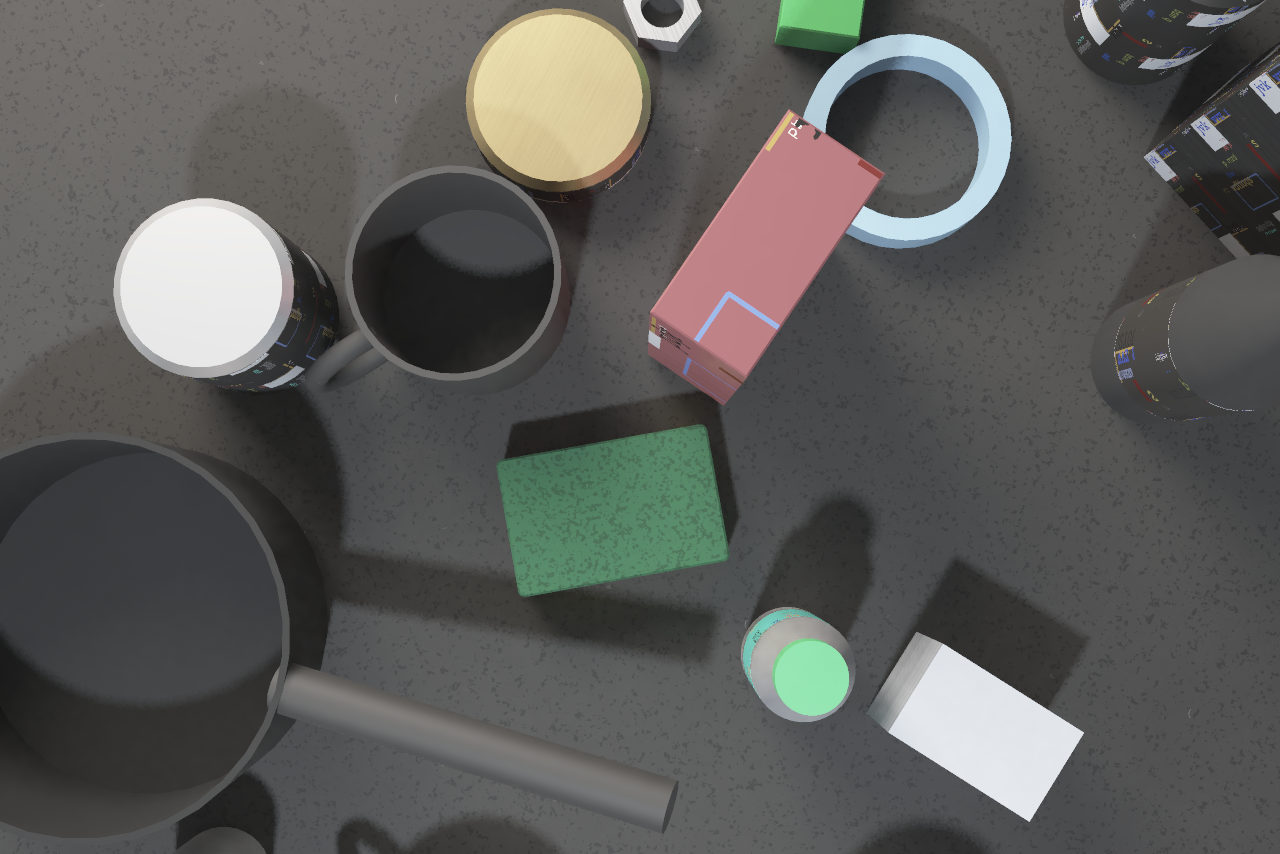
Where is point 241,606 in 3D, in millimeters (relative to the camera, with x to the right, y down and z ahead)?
(-186, 84, 770)

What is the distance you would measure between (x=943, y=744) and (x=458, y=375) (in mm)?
259

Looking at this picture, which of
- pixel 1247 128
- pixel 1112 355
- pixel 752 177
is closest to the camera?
pixel 752 177

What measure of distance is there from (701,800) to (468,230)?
28.9cm

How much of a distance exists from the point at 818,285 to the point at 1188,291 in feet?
0.602

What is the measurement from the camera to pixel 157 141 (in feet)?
2.574

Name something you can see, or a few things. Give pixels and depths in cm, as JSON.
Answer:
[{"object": "can", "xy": [559, 104], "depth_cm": 75.0}, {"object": "sponge", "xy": [612, 510], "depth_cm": 74.4}]

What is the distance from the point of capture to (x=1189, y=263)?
0.782 meters

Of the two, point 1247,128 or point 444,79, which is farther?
point 444,79

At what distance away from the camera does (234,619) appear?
770 millimetres

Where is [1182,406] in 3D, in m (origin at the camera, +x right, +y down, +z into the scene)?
(0.229, -0.009, 0.695)

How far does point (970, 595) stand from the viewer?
0.774 m

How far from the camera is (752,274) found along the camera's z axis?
61.1 centimetres

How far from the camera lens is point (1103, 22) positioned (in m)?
0.732

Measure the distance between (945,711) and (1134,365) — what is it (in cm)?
17.0

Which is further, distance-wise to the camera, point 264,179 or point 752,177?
point 264,179

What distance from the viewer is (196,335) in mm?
670

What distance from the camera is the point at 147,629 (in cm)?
77.0
